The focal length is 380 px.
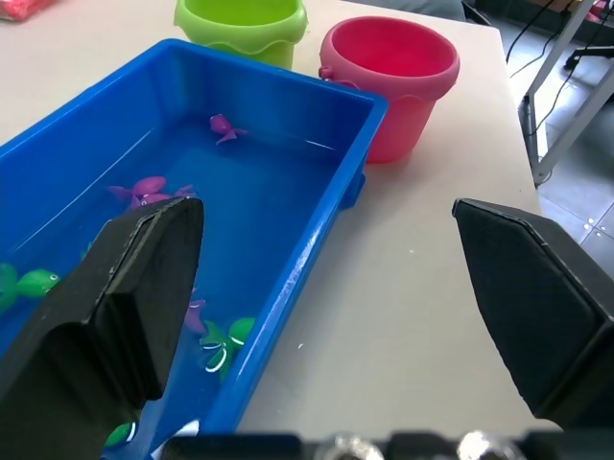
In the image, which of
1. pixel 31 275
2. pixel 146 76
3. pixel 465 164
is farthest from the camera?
pixel 465 164

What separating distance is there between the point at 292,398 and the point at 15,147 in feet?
0.723

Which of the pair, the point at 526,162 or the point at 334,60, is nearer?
the point at 334,60

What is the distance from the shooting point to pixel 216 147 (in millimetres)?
335

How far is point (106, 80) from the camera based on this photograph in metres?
0.271

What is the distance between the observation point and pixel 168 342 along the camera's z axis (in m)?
0.073

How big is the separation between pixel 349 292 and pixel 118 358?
220 mm

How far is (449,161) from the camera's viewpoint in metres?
0.387

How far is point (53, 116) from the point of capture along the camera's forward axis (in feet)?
0.795

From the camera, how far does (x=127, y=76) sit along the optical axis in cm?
28.1

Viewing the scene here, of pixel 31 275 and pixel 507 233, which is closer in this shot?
pixel 507 233

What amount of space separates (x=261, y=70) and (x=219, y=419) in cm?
25.7

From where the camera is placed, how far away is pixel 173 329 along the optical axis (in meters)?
0.076

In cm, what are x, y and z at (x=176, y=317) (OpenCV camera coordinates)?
(-2.7, 1.8, 7.8)

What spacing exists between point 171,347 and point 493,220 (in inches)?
2.90

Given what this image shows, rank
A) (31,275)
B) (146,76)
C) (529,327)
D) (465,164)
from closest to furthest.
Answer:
(529,327)
(31,275)
(146,76)
(465,164)

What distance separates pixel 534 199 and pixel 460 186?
0.071 meters

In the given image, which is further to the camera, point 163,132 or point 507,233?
point 163,132

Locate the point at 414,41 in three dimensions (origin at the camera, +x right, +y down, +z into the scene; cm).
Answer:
(10.7, -18.4, 36.9)

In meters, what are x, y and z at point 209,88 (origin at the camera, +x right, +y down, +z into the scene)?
(-0.084, -0.123, 0.329)

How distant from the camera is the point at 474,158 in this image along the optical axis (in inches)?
15.46

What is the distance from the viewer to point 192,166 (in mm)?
318

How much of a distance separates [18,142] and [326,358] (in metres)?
0.229
